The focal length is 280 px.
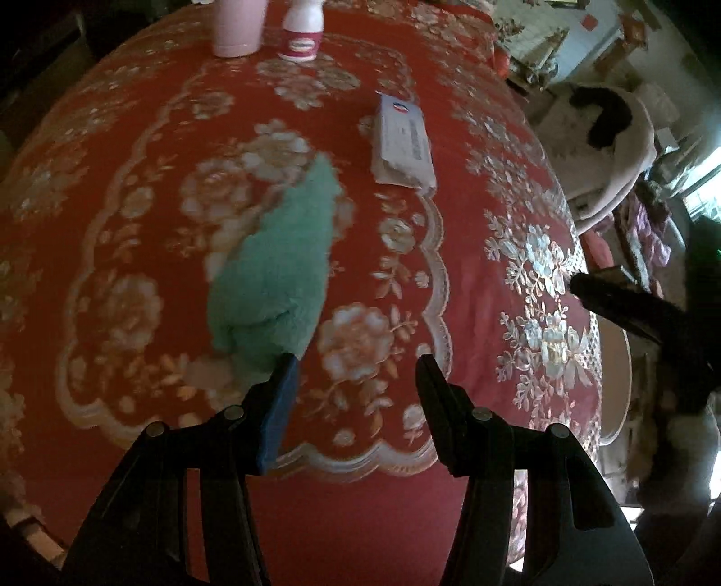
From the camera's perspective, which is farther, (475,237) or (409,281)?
(475,237)

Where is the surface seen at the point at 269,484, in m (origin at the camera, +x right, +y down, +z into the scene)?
(-0.050, 0.109, 0.126)

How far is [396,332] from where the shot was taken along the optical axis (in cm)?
17.6

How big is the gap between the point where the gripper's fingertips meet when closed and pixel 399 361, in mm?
49

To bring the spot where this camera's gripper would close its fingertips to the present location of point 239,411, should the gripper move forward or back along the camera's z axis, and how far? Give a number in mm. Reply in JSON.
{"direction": "back", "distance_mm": 55}

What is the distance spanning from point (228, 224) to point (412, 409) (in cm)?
17.0

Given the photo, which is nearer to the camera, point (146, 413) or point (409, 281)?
point (146, 413)

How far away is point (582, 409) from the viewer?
21.0 centimetres

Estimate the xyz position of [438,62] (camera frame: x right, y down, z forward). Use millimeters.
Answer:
(151, -429, 363)

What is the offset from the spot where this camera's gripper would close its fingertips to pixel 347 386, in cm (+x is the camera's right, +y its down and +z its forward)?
(-0.5, 1.9, 2.7)

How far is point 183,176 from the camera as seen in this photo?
167 millimetres

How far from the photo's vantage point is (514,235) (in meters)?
0.244

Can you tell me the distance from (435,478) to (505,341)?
0.120 meters

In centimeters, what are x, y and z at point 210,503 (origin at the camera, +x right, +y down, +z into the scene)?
(-3.3, 4.7, 4.3)

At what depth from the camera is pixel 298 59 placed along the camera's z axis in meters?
0.246

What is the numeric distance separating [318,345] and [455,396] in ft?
0.304

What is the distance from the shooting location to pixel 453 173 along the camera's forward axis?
245 mm

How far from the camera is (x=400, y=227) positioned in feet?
0.666

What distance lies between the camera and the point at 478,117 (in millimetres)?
316

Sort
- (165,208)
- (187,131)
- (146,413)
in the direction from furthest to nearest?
1. (187,131)
2. (165,208)
3. (146,413)

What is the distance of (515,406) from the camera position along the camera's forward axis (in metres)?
0.186

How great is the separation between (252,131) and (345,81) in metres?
0.146

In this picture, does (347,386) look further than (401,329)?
No

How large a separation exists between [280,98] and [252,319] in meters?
0.224

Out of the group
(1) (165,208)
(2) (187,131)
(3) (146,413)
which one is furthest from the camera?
(2) (187,131)

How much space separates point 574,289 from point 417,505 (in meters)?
0.188

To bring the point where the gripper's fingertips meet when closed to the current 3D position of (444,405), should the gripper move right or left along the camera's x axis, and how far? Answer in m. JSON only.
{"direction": "right", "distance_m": 0.029}
